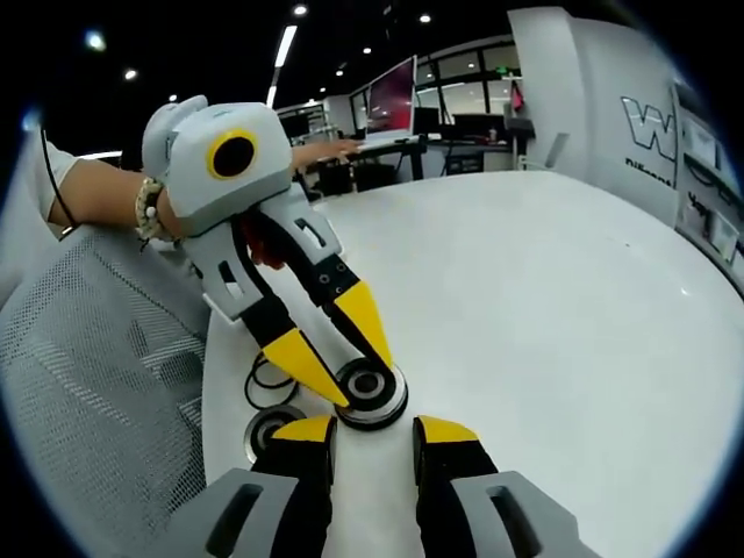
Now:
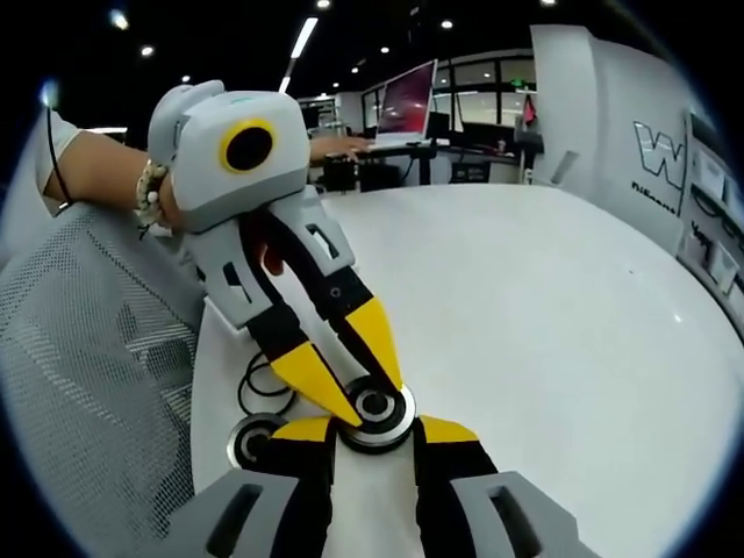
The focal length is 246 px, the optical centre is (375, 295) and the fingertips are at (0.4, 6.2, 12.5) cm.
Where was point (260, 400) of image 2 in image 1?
[267, 393]
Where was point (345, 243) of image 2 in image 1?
[332, 233]
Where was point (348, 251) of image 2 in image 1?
[334, 241]
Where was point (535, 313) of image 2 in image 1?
[530, 292]
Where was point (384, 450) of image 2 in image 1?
[377, 426]
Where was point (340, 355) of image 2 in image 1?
[333, 339]
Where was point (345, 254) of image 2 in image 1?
[332, 243]
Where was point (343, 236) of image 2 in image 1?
[329, 227]
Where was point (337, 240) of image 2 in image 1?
[324, 231]
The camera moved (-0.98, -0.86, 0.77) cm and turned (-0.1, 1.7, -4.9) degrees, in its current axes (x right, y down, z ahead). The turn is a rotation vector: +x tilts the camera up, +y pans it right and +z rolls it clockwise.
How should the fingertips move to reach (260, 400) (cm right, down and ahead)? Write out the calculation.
In image 1: (267, 393)
Lens distortion: too large to triangulate
Estimated depth ≈ 13.7 cm
Right of the camera ≈ -7.4 cm
Down from the camera ≈ 6.8 cm
Offset = (right, down, depth) - fingertips = (-7.4, 6.8, 13.7) - (0.4, 6.2, 12.5) = (-7.8, 0.6, 1.2) cm
Would the fingertips close on that exact spot? no
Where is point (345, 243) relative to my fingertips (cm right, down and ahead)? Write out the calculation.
In image 1: (332, 233)
Lens distortion: too large to triangulate
Estimated depth ≈ 13.3 cm
Right of the camera = (x - centre x) * depth / focal length = (345 - 375) * 13.3 / 246 = -1.6 cm
Down from the camera = (y - centre y) * depth / focal length = (243 - 295) * 13.3 / 246 = -2.8 cm
Offset = (right, down, depth) - fingertips = (-1.6, -2.8, 13.3) - (0.4, 6.2, 12.5) = (-2.0, -9.0, 0.8) cm
Would the fingertips close on that exact spot? no
